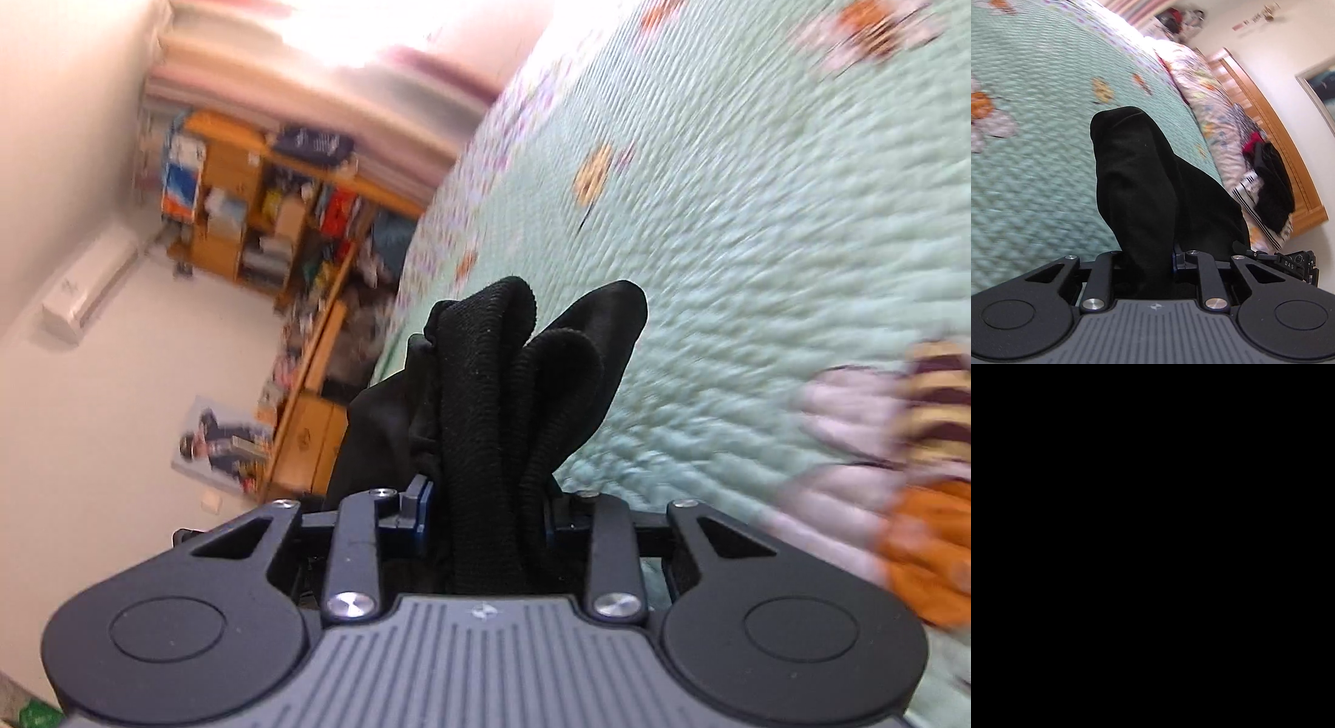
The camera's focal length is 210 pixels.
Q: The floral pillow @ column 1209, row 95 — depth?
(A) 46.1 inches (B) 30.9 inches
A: A
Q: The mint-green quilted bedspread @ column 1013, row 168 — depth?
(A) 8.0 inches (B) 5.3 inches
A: A
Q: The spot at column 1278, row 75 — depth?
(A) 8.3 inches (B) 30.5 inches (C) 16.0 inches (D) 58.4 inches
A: D
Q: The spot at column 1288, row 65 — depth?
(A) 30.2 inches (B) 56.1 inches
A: B
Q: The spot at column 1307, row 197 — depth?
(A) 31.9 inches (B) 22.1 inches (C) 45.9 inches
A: C
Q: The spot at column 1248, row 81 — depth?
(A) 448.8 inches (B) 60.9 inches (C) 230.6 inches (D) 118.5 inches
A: B
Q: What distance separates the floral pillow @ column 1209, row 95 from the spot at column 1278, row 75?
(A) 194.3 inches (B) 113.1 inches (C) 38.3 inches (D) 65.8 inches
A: C
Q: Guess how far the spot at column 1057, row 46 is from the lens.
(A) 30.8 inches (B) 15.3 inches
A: B
